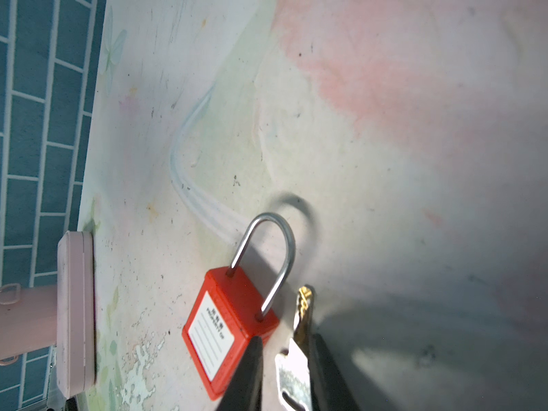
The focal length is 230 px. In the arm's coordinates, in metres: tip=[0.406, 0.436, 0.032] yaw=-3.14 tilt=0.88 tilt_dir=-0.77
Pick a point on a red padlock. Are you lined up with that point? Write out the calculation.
Red padlock: pixel (230, 315)
Going straight down, the gripper lands at: (296, 338)
Gap right in the image ≈ -0.022 m
Gap up in the image ≈ 0.010 m
Image right, in the arm's axes = (cos(yaw), sin(yaw)) = (cos(-3.14), sin(-3.14)) = (-1.000, -0.002)
Image up, in the arm's axes = (-sin(yaw), cos(yaw)) = (0.002, -1.000)
Move = gap right × image right + gap up × image up = -0.022 × (-1.000, -0.002) + 0.010 × (0.002, -1.000) = (0.022, -0.010) m
New position = tip + move = (0.406, 0.436) + (0.022, -0.010) = (0.428, 0.426) m
Distance to move = √(0.022² + (-0.010)²) = 0.024 m
Lined up (within 0.02 m)? 0.024 ≥ 0.02, so no
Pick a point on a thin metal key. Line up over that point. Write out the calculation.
Thin metal key: pixel (294, 381)
Going straight down, the gripper lands at: (296, 338)
Gap right in the image ≈ -0.003 m
Gap up in the image ≈ -0.018 m
Image right, in the arm's axes = (cos(yaw), sin(yaw)) = (cos(-3.14), sin(-3.14)) = (-1.000, -0.002)
Image up, in the arm's axes = (-sin(yaw), cos(yaw)) = (0.002, -1.000)
Move = gap right × image right + gap up × image up = -0.003 × (-1.000, -0.002) + (-0.018) × (0.002, -1.000) = (0.003, 0.018) m
New position = tip + move = (0.406, 0.436) + (0.003, 0.018) = (0.409, 0.454) m
Distance to move = √(0.003² + 0.018²) = 0.018 m
Already lined up (within 0.02 m)? 0.018 < 0.02, so yes
